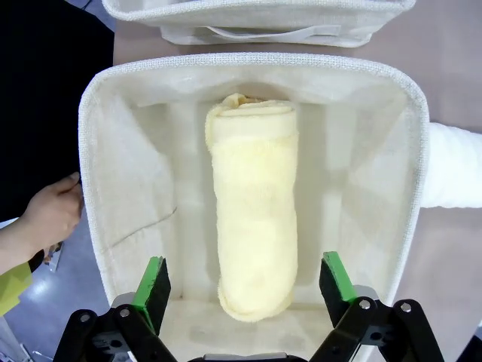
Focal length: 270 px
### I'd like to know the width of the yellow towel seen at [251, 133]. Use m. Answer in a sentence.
To grasp the yellow towel seen at [251, 133], the gripper must open about 0.067 m.

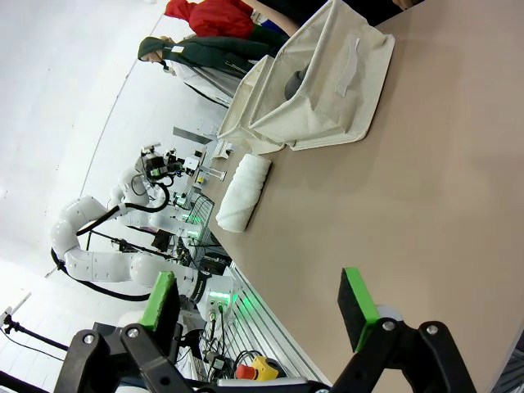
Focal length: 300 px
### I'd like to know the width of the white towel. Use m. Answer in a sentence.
To grasp the white towel, the gripper must open about 0.085 m.

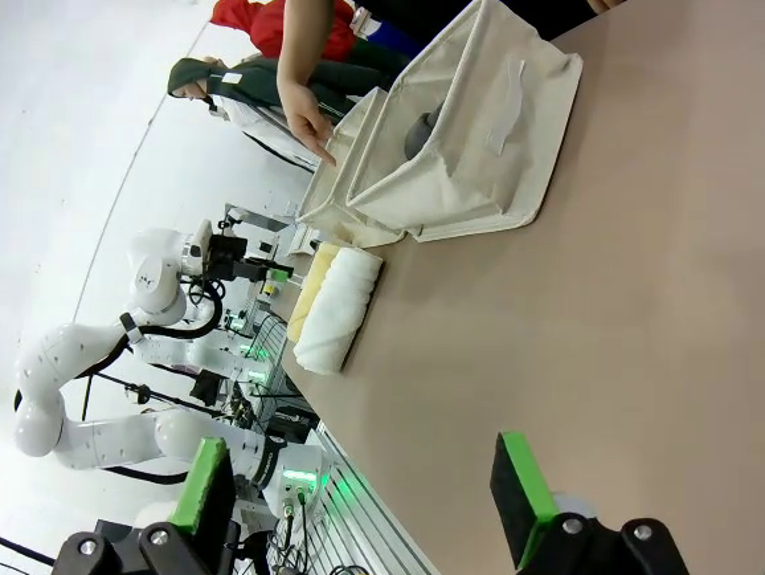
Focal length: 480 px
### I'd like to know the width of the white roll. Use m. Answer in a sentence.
To grasp the white roll, the gripper must open about 0.082 m.

